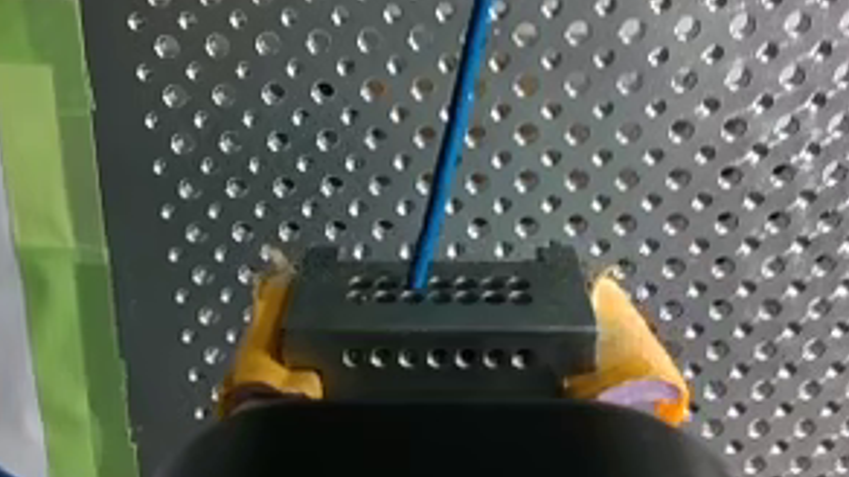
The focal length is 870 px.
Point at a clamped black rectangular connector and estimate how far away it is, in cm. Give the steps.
Pixel: (484, 335)
Opposite edges: (283, 325), (594, 321)
Span in the image = sqrt((594 - 283)**2 + (325 - 321)**2) = 311 px
Physical span ~ 4.4 cm
Depth = focal length * physical span / span in the image = 870 * 4.4 / 311 = 12.3 cm
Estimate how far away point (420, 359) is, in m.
0.124
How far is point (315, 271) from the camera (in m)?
0.138
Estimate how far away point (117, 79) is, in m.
0.349
